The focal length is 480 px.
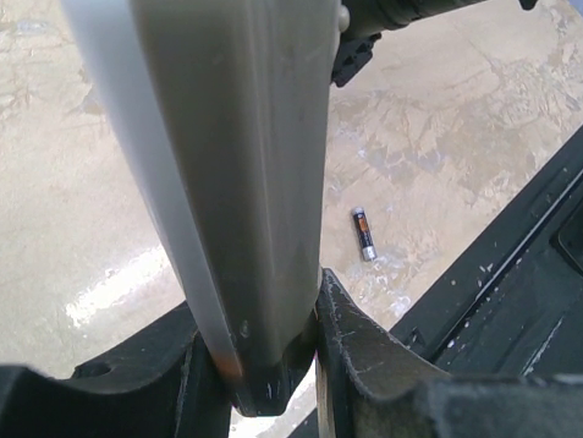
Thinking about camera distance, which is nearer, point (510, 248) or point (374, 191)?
point (374, 191)

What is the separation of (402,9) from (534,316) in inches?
11.78

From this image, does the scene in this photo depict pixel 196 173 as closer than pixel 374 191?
Yes

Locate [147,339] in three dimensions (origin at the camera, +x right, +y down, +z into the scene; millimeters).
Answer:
(-26, 22, 89)

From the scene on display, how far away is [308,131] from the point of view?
75mm

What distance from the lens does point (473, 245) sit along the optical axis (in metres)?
0.422

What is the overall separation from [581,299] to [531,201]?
0.101m

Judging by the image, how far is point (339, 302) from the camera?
4.34 inches

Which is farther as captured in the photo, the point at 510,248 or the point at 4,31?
the point at 510,248

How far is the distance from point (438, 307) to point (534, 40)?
1.245 ft

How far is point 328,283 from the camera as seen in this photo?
0.124 m

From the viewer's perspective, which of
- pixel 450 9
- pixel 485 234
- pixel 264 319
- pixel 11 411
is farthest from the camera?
pixel 485 234

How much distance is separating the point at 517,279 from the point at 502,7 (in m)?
0.345

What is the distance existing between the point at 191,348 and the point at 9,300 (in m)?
0.255

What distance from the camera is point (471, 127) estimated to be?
0.471m

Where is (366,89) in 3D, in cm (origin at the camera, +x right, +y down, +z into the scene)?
(7.0, -12.1, 43.9)

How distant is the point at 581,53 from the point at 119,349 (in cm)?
68.4

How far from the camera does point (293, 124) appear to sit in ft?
0.228

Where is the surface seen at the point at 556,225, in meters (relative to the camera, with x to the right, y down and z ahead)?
(0.260, 0.007, 0.459)

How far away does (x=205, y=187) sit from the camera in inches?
2.46

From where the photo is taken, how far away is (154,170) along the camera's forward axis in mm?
61

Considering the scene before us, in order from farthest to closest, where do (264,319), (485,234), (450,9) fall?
(485,234) > (450,9) > (264,319)

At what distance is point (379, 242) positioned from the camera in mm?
389
